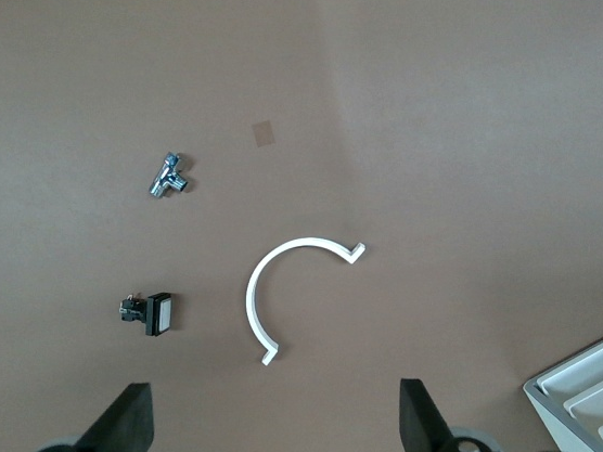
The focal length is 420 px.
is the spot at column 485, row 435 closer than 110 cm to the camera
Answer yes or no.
yes

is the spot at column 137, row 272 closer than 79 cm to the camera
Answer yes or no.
yes

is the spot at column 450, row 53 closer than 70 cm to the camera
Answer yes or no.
yes

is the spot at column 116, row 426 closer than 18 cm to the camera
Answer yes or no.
yes

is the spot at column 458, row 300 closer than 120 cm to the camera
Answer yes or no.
yes

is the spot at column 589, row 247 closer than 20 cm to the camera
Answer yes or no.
no

